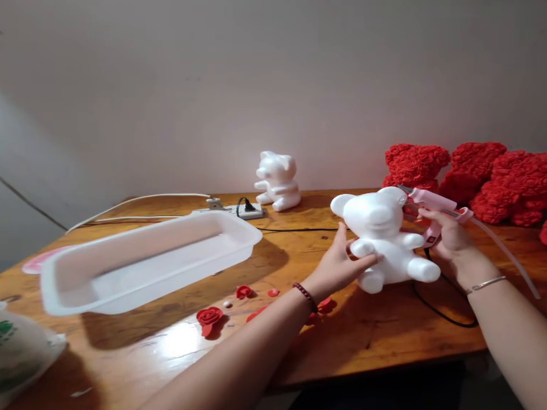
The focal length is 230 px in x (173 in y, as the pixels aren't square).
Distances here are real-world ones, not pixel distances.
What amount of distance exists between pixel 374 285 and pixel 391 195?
17.7 centimetres

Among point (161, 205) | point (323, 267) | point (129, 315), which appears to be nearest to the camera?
point (323, 267)

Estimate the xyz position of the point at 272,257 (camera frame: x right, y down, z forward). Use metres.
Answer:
(-0.001, 0.145, 0.485)

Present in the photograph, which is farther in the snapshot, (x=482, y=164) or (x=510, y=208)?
(x=482, y=164)

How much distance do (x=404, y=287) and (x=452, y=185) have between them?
0.512 m

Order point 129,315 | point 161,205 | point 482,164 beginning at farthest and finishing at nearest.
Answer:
point 161,205, point 482,164, point 129,315

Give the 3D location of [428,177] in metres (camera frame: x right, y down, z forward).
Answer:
(0.383, -0.098, 0.501)

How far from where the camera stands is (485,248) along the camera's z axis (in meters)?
0.379

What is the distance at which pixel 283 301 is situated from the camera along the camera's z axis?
0.260m

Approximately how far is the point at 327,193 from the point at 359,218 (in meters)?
0.485

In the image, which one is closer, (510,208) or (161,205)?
(510,208)

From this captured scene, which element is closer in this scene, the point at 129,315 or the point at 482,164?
the point at 129,315

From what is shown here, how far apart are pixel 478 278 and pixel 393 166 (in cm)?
41.7

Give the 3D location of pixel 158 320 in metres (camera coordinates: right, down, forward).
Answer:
(-0.160, 0.225, 0.379)

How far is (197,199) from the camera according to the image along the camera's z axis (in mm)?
825

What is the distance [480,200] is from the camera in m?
0.487

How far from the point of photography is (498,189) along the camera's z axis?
1.411ft

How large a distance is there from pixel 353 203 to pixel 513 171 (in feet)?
1.441

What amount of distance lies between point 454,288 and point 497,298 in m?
0.091

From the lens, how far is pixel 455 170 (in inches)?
22.71

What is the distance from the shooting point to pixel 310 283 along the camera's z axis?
27.1 cm

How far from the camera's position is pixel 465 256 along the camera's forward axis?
0.826ft

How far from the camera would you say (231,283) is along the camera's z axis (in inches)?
16.92
